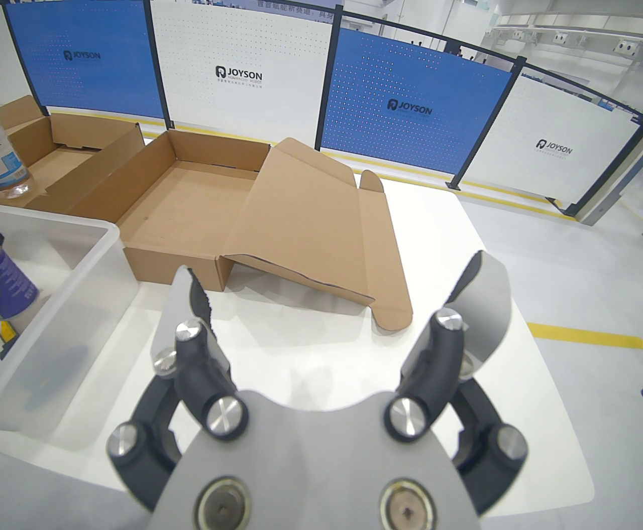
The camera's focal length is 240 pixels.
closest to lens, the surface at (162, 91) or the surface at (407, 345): surface at (407, 345)
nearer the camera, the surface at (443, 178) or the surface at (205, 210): surface at (205, 210)
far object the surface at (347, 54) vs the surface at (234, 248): surface at (347, 54)
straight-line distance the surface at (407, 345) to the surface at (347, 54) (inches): 89.2
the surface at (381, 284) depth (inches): 14.4
